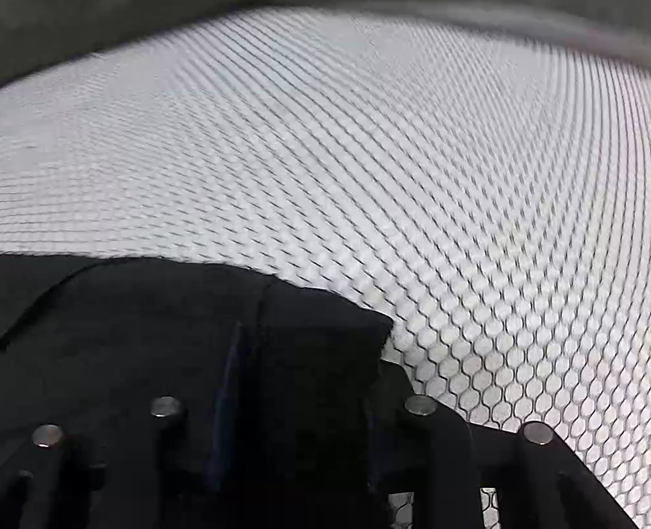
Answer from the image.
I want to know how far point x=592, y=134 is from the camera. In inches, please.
8.8
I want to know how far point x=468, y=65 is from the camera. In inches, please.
10.5
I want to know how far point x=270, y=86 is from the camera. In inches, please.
10.4
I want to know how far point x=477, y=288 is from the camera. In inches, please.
7.1
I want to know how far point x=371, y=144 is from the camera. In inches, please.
9.0
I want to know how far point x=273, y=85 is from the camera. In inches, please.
10.5
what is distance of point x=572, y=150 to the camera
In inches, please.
8.6
